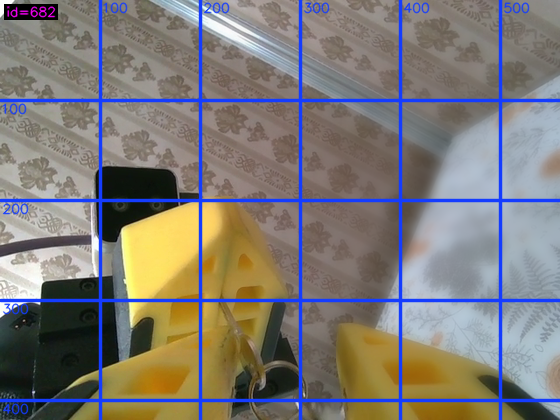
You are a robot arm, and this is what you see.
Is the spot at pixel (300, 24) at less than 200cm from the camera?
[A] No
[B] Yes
B
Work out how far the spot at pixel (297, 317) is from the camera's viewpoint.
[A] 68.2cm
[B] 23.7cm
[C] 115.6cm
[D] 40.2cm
A
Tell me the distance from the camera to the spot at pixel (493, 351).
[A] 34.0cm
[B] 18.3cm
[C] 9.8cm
A
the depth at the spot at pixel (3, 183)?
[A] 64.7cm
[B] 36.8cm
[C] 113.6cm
A
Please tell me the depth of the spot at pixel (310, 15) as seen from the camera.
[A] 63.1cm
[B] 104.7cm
A
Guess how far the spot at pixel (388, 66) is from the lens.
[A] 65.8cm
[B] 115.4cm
A
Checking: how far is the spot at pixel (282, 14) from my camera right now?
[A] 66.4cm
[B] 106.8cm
A
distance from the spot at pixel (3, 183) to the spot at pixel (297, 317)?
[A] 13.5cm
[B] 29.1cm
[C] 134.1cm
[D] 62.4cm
D
